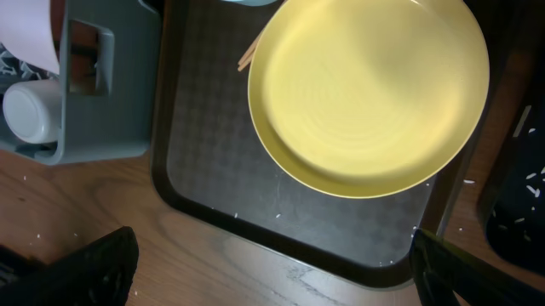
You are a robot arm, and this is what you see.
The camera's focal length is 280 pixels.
Ignoring left-right and up-down, how far ahead of the fingers along the tool axis is the black tray at (220,181) in centimeters? A rough figure will do.
Answer:
19
Ignoring left-right and up-down, how far ahead of the fingers along the tool axis is the small white cup at (32,99) in centimeters? A rough figure will do.
Answer:
16
Ignoring left-right and up-down, how far ahead of the fingers along the tool axis is the yellow plate at (368,84) in centimeters? A rough figure will do.
Answer:
17
Looking at this wrist-camera photo, should the end effector go up or down to be pointed right at the yellow plate at (368,84)?
Answer:
up
Which way is the black tray at (220,181) from the fingertips, left or right, and how far in centimeters? A rough figure will do. Count right as positive.
Answer:
-6
In camera terms, does the TCP go up or down to point at the small white cup at (32,99)?
Answer:
up
How far to the left or right of where the gripper is pointing is the yellow plate at (368,84) in centimeters? A rough figure will do. Count right as positive.
Answer:
+8
